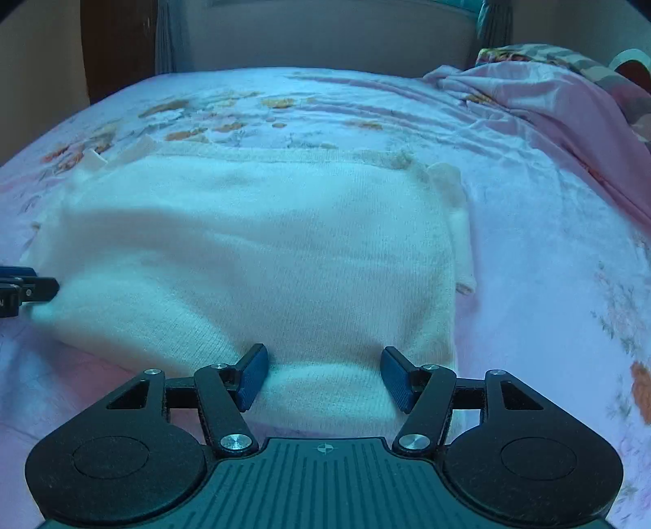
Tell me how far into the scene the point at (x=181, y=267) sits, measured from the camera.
Approximately 7.3 inches.
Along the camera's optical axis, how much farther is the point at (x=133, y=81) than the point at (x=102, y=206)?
I'd say 50.6 inches.
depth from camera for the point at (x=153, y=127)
Roughly 16.1 inches.
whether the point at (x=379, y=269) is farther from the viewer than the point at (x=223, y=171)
no
